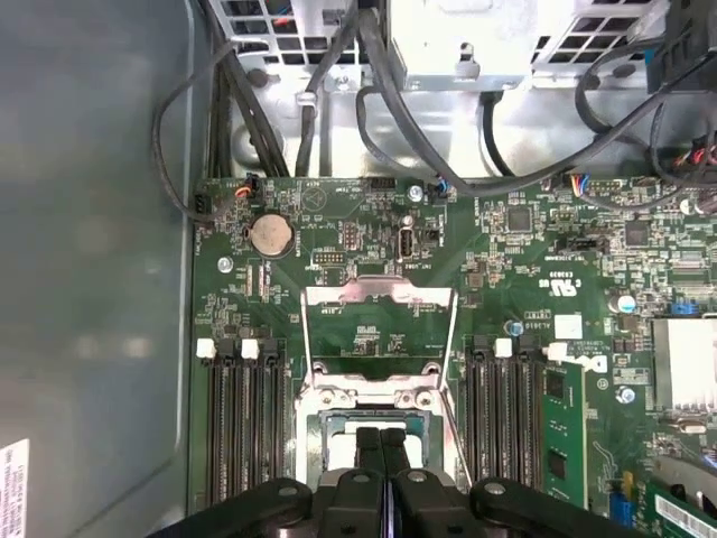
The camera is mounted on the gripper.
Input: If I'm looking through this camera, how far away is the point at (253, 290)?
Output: 22.0 cm.
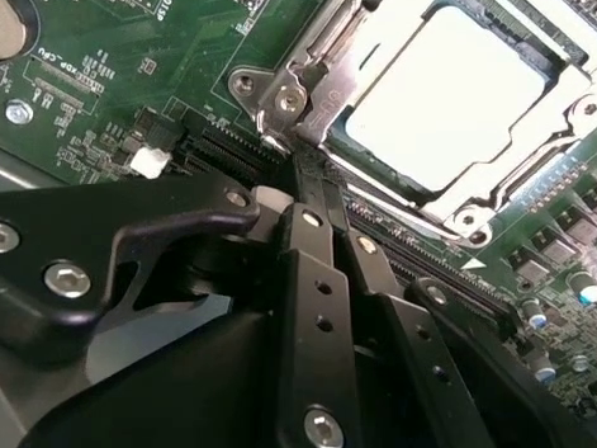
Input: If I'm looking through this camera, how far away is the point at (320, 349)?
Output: 7.7 cm.
